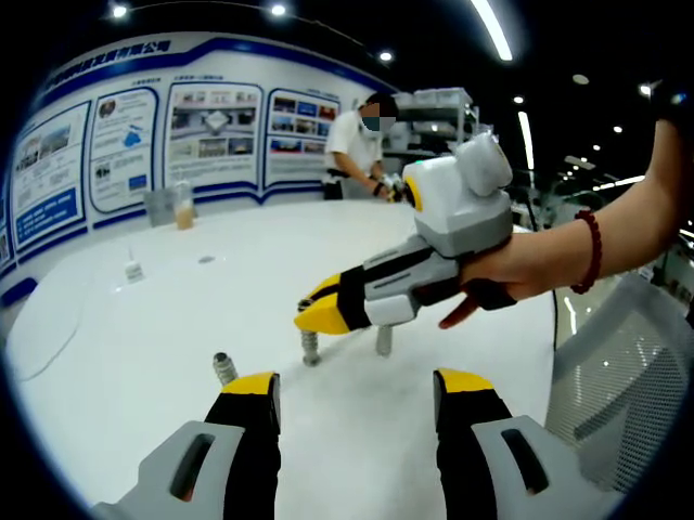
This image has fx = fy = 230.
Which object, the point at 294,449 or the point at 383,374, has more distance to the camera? As for the point at 294,449 and the point at 383,374, the farther away is the point at 383,374.
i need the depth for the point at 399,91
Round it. The distance between the lens and the point at 399,91 is 297 centimetres.
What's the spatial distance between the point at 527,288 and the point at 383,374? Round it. distance from the point at 527,288 to the point at 383,374 is roughly 15 centimetres
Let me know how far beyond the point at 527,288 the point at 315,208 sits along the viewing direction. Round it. Along the optical axis, the point at 315,208 is offset behind the point at 527,288 by 93 centimetres.
